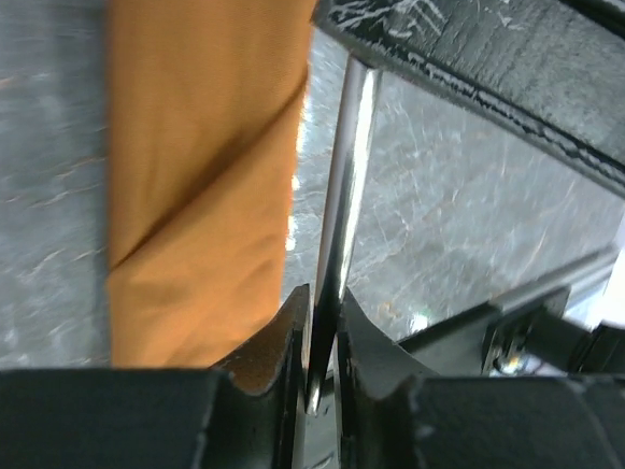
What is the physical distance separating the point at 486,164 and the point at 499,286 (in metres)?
0.159

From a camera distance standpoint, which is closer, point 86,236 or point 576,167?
point 576,167

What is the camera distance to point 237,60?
170mm

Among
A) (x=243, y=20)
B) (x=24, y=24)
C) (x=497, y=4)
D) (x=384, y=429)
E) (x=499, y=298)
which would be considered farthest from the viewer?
(x=499, y=298)

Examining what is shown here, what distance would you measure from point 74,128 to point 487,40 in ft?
0.476

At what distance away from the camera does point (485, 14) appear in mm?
72

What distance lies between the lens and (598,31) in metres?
0.070

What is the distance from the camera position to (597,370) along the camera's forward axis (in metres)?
0.418

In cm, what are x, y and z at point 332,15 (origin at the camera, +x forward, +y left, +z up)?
(7.7, -0.4, 4.0)

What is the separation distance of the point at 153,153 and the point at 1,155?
4.9 centimetres

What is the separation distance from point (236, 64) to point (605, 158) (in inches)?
5.42

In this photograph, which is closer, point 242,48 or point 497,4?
point 497,4

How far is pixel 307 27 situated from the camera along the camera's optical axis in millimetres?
182

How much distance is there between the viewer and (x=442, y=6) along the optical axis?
0.238 ft

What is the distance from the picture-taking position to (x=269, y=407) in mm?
54

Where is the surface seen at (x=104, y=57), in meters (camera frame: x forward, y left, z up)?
(0.156, 0.076, 0.064)

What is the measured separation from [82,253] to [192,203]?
4.8 cm

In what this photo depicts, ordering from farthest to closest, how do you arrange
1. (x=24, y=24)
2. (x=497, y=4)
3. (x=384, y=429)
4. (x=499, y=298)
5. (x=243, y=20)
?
1. (x=499, y=298)
2. (x=243, y=20)
3. (x=24, y=24)
4. (x=497, y=4)
5. (x=384, y=429)

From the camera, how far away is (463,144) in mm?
310

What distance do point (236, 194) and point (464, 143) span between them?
0.198 meters

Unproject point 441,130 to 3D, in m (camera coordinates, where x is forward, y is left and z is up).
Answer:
(0.288, -0.089, 0.071)

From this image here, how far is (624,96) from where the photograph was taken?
0.238 feet

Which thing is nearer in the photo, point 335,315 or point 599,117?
point 599,117
